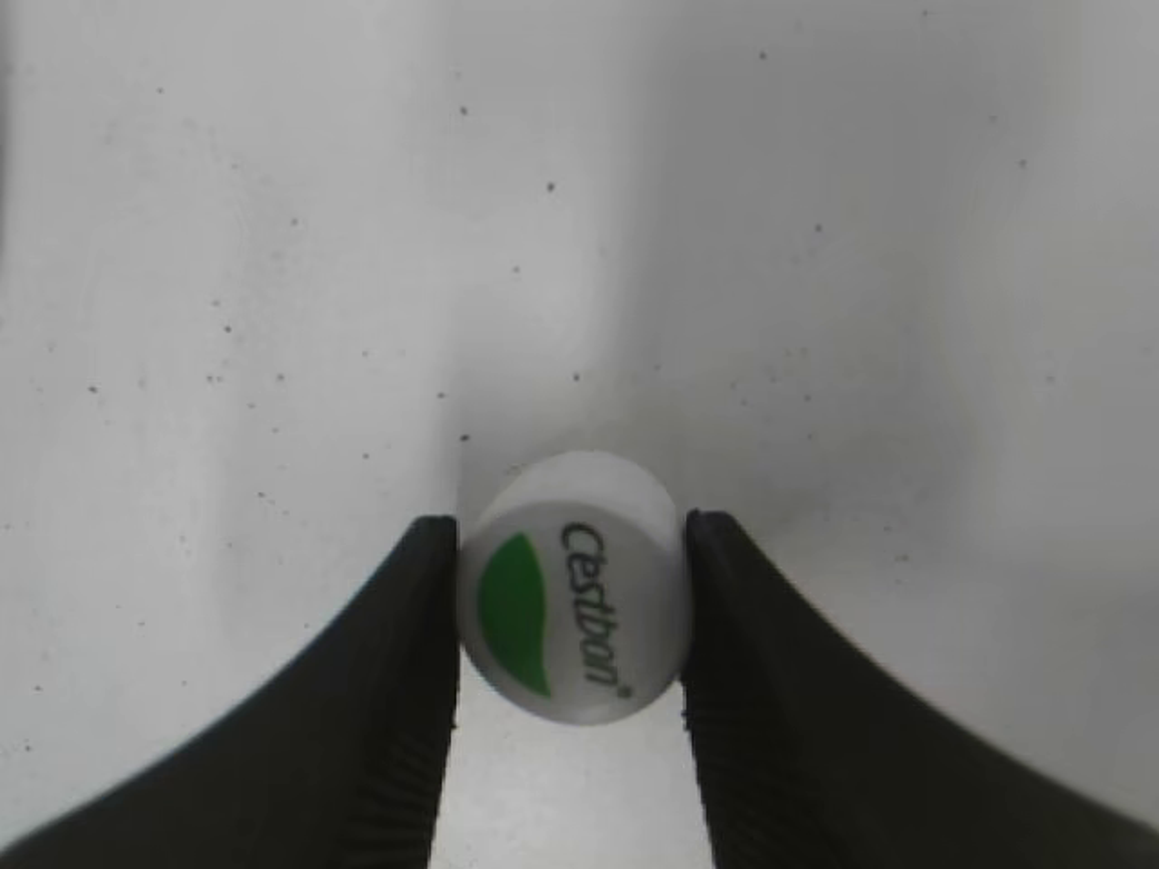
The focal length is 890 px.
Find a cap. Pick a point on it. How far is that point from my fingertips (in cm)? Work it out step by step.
Where the fingertips would meet: pixel (575, 588), depth ≈ 12.1 cm
Cap: pixel (576, 614), depth ≈ 10.8 cm
Forward = object depth - fingertip depth = 10.8 - 12.1 = -1.3 cm
Right of the fingertips ≈ 0.0 cm
Down from the fingertips ≈ 0.0 cm
Straight-line distance = √(forward² + right² + down²) = √((-1.3)² + 0.0² + 0.0²) = 1.3 cm
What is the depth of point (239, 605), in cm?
13.9
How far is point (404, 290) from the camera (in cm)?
12.6
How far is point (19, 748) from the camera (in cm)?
14.8
